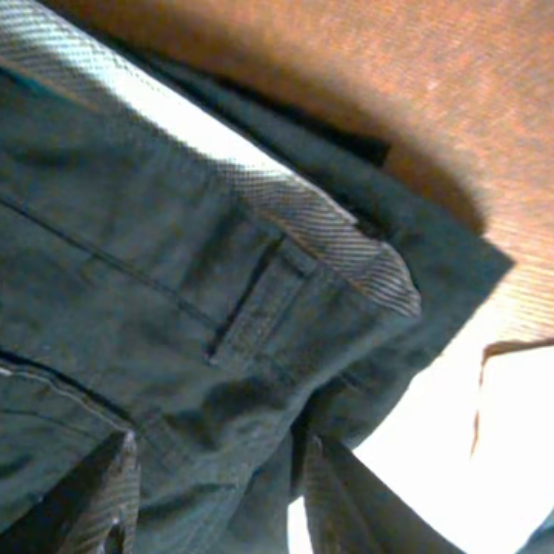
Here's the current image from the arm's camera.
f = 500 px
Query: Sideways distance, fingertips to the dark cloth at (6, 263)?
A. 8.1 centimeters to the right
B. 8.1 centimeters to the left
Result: B
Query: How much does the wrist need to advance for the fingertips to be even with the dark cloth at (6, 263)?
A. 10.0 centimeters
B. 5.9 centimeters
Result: A
